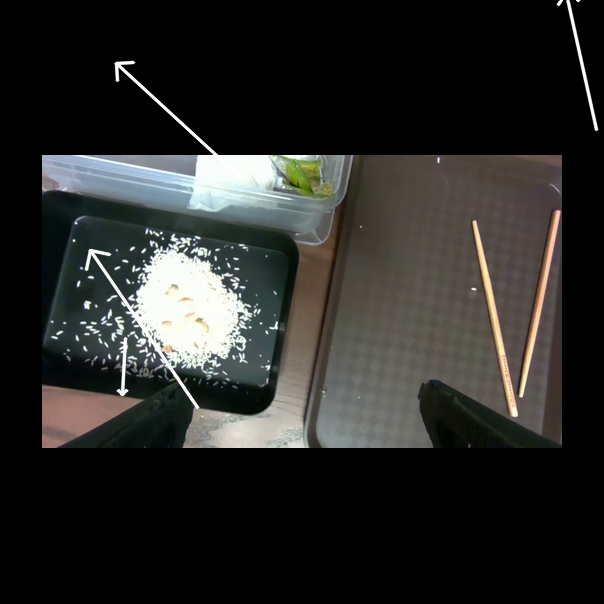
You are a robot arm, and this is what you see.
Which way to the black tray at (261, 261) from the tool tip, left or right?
left
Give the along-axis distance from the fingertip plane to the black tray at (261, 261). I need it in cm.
22.9
